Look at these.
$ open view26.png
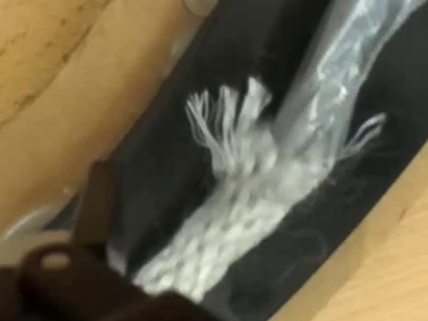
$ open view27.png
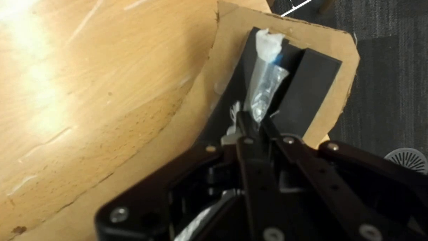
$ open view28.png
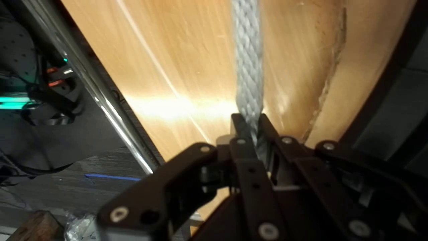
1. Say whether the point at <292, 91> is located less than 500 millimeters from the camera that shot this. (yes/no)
Yes
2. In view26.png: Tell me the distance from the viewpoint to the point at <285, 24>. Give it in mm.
Roughly 191 millimeters
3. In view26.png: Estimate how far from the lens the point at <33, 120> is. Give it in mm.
Roughly 219 millimeters
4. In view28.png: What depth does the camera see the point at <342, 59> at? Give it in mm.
Roughly 222 millimeters
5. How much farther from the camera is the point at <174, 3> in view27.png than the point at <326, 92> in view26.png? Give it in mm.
85 millimeters
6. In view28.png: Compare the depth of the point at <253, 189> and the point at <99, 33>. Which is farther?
The point at <99, 33>
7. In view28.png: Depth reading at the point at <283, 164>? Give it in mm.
Roughly 120 millimeters
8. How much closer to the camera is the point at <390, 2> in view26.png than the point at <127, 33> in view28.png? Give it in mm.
85 millimeters
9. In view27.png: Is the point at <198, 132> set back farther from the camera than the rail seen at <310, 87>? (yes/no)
Yes
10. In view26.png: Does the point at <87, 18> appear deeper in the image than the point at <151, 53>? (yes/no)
Yes
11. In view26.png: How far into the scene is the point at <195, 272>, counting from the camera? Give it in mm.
Roughly 211 millimeters
